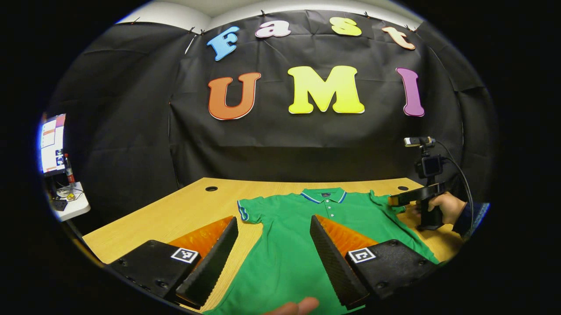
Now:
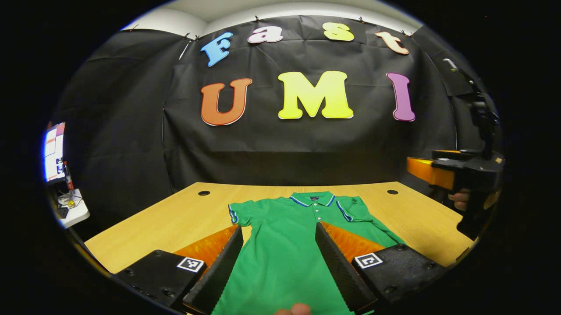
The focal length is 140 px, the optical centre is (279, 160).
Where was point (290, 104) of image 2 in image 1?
[301, 99]
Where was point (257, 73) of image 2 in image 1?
[265, 67]
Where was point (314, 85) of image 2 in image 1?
[324, 79]
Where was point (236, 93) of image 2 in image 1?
[245, 87]
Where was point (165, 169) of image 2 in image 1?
[171, 164]
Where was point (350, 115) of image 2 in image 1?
[362, 110]
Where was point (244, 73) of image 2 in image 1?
[252, 67]
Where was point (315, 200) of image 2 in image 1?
[326, 196]
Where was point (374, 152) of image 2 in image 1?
[385, 148]
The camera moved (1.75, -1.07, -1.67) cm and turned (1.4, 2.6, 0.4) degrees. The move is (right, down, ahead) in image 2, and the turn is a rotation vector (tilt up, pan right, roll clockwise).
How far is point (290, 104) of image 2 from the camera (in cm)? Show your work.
Match in image 1: (301, 99)
Lens distortion: too large to triangulate
Depth by eye ≈ 59.3 cm
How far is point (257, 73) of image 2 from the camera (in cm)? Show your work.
Match in image 1: (265, 67)
Lens distortion: too large to triangulate
Depth by eye ≈ 59.8 cm
